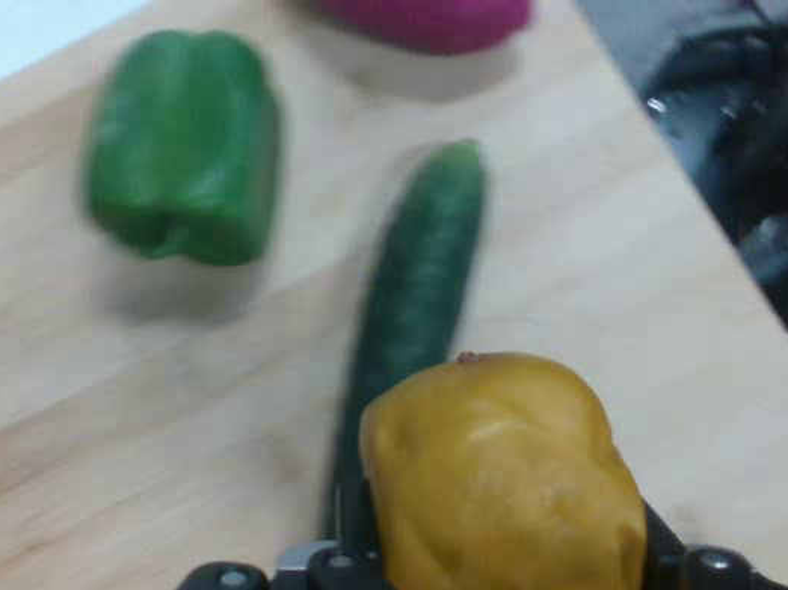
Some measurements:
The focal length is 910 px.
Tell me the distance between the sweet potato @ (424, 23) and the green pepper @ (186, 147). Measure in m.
Around 0.115 m

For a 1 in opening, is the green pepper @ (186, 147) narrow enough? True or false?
False

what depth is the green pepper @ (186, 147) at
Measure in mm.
Around 319 mm

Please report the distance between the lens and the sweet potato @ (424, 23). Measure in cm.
Around 36.3 cm

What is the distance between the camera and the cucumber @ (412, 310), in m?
Around 0.321 m

